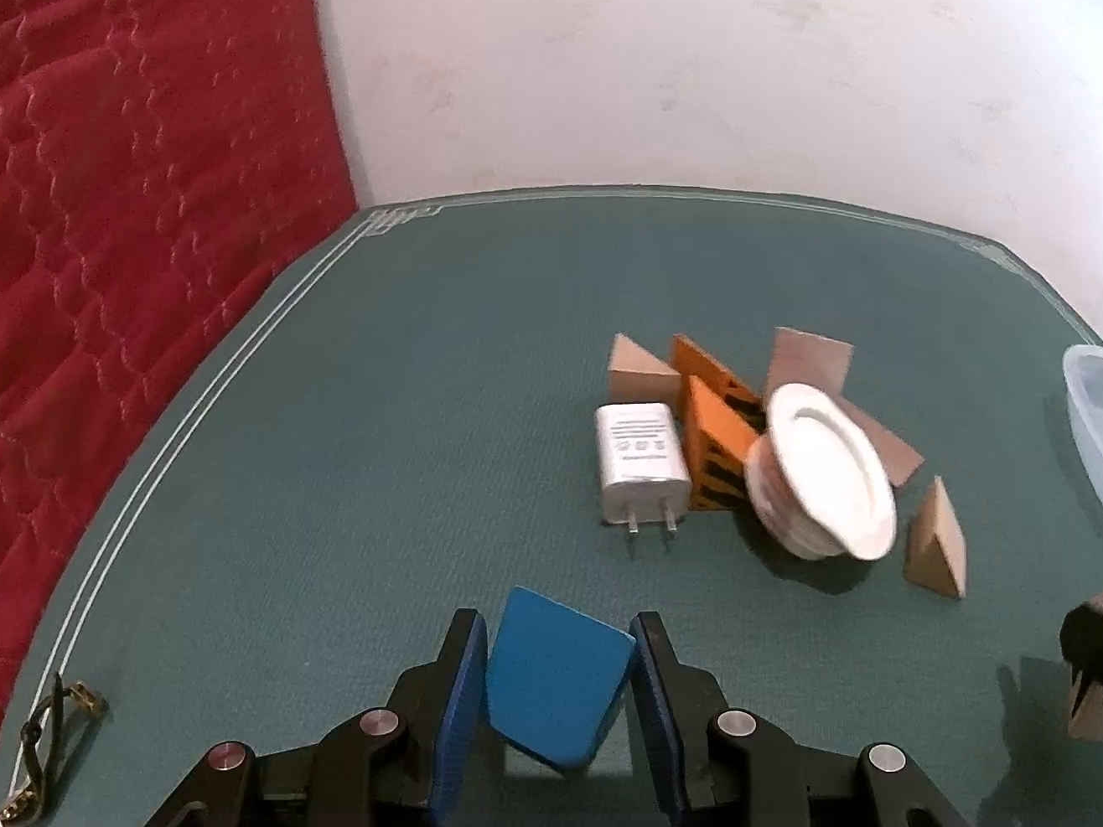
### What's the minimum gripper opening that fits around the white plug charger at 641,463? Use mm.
approx. 30 mm

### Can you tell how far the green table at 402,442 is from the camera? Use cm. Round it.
approx. 22 cm

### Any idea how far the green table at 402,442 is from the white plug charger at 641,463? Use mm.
approx. 110 mm

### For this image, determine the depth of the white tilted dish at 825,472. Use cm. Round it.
approx. 15 cm

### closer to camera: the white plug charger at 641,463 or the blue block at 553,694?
the blue block

